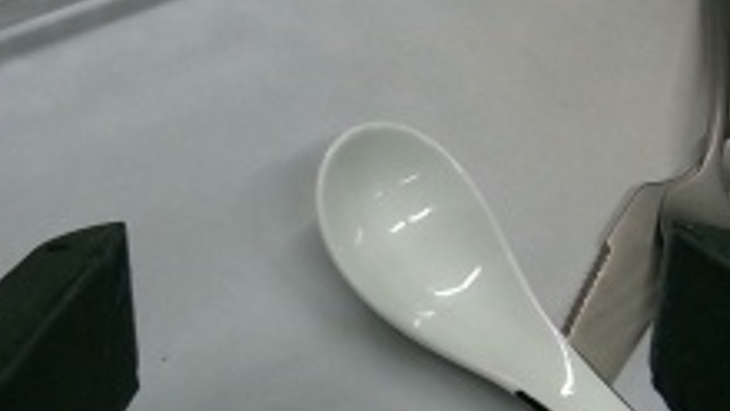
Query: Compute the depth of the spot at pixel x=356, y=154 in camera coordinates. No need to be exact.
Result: Approximately 7 inches.
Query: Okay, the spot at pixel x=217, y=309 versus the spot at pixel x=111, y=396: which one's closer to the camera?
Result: The spot at pixel x=111, y=396.
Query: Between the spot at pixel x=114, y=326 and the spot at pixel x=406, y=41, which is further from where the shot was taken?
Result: The spot at pixel x=406, y=41.
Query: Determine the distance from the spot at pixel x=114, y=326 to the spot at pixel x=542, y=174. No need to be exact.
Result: Approximately 5 inches.
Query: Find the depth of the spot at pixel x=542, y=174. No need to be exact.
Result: Approximately 8 inches.
